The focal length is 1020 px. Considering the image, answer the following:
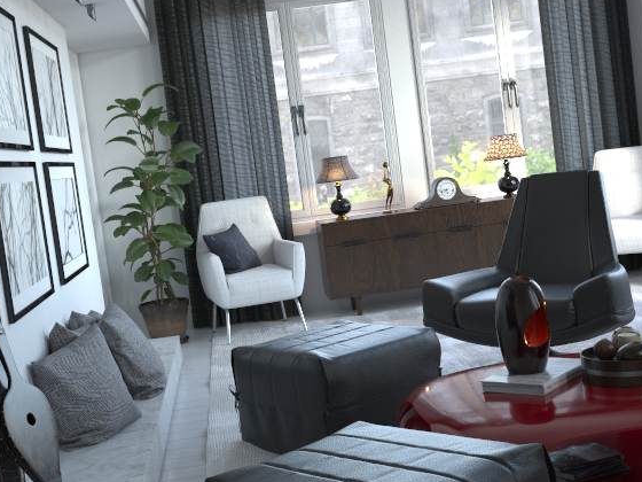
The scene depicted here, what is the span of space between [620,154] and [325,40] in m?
2.05

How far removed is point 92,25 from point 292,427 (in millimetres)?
2892

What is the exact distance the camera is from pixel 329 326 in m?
3.99

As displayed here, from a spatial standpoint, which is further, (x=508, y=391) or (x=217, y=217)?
(x=217, y=217)

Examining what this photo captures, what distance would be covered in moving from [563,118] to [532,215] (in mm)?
2285

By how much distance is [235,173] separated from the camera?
6595mm

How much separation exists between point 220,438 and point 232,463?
30cm

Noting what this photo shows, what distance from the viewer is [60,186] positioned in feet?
14.6

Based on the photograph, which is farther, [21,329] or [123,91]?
[123,91]

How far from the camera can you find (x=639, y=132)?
687 centimetres

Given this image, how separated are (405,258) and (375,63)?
136 cm

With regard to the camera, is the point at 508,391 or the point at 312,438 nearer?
the point at 508,391

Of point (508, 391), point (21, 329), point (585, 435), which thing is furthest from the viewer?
point (21, 329)

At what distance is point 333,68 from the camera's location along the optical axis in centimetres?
675

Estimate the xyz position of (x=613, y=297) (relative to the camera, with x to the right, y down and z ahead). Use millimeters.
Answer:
(1114, 216, 3945)

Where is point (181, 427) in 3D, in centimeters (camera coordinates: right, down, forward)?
(-58, 77, 418)

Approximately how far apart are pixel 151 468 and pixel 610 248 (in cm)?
226

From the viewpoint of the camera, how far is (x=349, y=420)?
3.43m

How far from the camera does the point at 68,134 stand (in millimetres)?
4906

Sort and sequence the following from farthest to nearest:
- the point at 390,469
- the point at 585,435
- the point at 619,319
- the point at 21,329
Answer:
the point at 619,319 → the point at 21,329 → the point at 585,435 → the point at 390,469

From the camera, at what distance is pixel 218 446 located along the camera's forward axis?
373 centimetres

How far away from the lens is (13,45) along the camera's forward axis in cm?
379

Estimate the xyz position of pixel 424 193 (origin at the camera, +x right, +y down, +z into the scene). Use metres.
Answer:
(0.69, -0.32, 6.85)
